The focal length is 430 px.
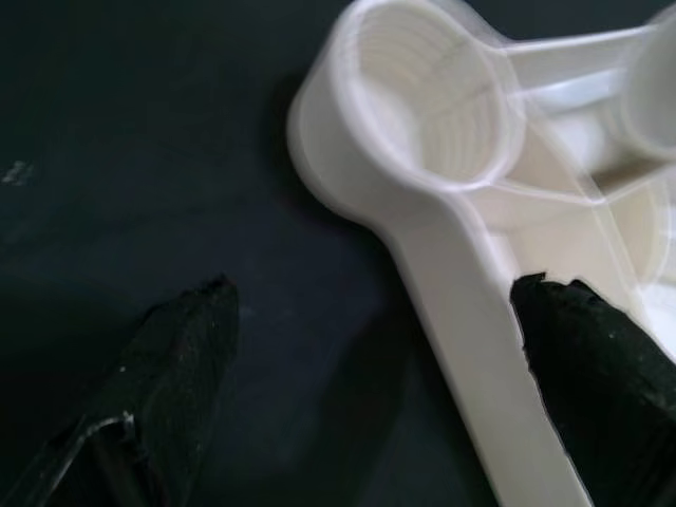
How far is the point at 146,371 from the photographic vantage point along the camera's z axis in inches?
2.57

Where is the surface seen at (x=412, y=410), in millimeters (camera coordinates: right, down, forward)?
(25, 53, 142)

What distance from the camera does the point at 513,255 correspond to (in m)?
0.164

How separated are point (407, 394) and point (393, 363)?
0.44 inches

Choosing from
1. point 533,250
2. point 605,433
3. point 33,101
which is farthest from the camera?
point 533,250

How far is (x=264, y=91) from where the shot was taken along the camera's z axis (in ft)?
0.465

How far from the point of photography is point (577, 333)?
74mm

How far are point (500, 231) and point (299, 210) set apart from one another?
0.077 meters

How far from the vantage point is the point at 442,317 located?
13.7cm

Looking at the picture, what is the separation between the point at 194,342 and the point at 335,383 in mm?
66

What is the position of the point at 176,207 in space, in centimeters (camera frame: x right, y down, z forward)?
(-4.6, -1.2, 12.1)

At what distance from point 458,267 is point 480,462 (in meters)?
0.072

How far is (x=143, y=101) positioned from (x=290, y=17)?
0.065 meters

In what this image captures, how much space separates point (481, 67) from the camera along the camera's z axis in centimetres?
14.5

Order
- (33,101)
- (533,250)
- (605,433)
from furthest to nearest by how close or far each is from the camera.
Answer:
(533,250) > (33,101) > (605,433)

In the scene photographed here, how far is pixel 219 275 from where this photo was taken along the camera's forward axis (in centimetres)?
12.2

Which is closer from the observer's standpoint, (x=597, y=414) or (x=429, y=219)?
(x=597, y=414)

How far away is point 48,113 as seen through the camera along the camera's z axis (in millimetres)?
109

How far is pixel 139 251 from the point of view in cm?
11.4

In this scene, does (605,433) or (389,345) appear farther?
(389,345)

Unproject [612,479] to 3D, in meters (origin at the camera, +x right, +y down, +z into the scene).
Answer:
(0.043, 0.036, 0.067)

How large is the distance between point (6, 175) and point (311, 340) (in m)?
0.089

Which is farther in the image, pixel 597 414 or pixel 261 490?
pixel 261 490
